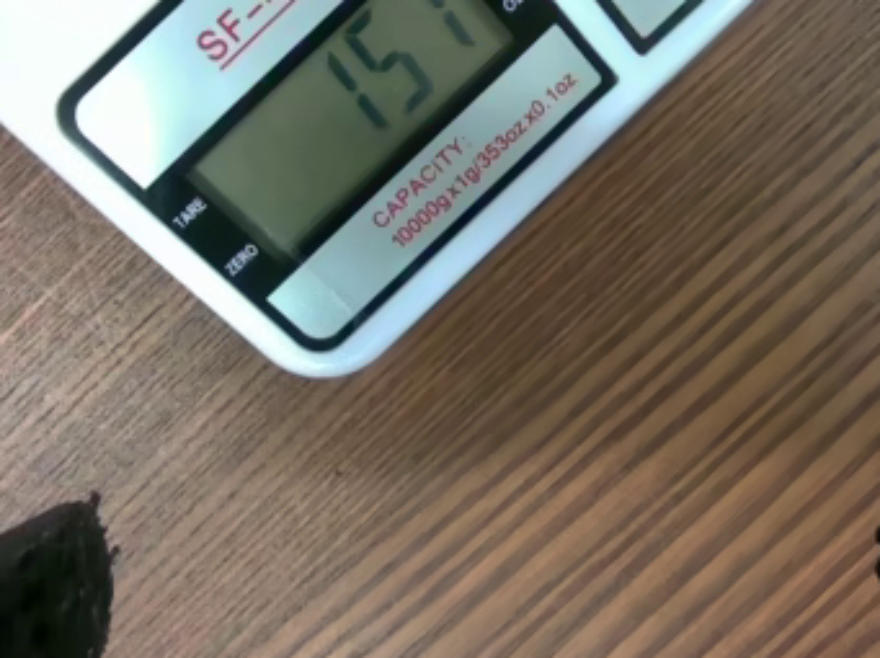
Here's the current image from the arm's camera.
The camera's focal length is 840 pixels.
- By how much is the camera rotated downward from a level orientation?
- about 75 deg
